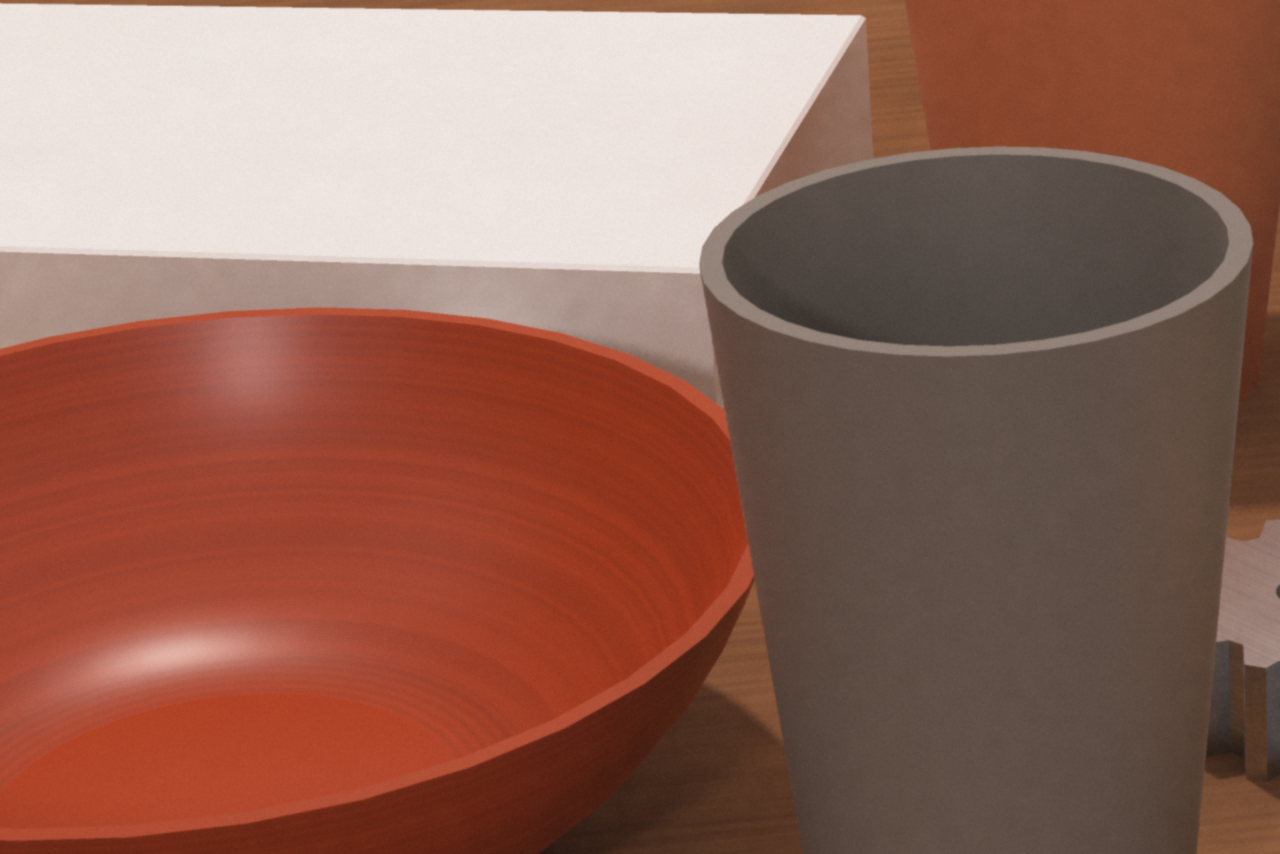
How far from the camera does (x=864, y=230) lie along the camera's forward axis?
54.2 cm

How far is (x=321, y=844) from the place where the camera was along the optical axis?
1.712 feet

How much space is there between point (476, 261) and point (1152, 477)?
234 mm

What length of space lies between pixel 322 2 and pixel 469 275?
0.289 metres

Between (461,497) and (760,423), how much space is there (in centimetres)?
16.1

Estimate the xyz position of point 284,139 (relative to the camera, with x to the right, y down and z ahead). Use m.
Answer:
(-0.069, -0.056, 0.772)

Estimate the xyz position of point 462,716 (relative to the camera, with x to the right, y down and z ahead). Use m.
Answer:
(-0.028, 0.046, 0.631)

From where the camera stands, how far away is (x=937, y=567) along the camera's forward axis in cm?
49.6

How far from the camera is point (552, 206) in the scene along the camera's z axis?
2.391ft

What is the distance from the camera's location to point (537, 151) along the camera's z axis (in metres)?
0.756

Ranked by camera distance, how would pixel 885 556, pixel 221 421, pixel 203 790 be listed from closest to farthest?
pixel 885 556, pixel 203 790, pixel 221 421

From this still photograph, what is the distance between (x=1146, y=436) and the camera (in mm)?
492

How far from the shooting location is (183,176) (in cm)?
75.7

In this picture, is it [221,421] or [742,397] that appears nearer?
[742,397]

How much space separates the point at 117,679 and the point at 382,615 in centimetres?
4.4

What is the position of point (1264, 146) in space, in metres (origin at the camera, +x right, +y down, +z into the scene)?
(0.110, -0.049, 0.705)

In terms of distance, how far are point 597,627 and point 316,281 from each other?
118mm

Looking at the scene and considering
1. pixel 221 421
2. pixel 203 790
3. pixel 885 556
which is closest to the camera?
pixel 885 556

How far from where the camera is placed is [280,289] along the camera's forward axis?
2.360ft

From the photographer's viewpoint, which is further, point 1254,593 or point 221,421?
point 221,421

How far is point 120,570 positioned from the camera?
0.661 meters

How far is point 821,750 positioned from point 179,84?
32.6 centimetres

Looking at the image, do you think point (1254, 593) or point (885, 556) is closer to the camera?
point (885, 556)
